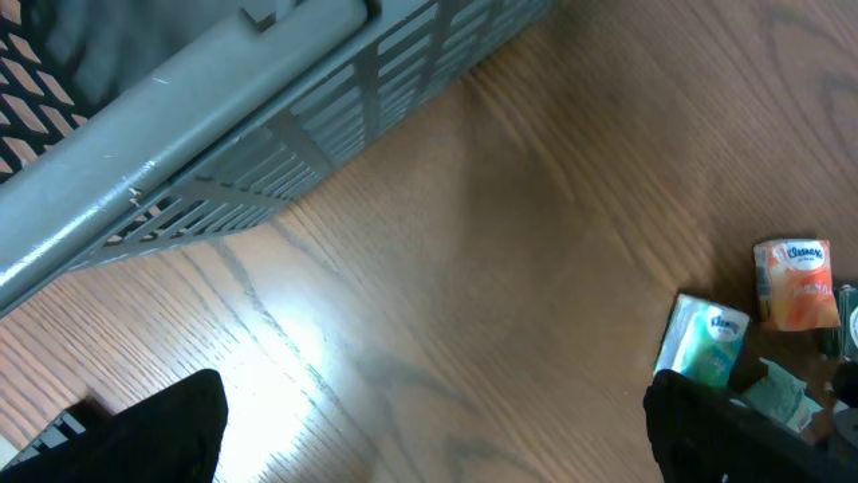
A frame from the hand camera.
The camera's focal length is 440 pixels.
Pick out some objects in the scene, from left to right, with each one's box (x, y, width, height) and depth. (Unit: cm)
gray plastic basket: [0, 0, 552, 315]; 11.2 cm
green packet: [654, 294, 95, 92]; 34.4 cm
orange packet: [753, 240, 88, 91]; 35.4 cm

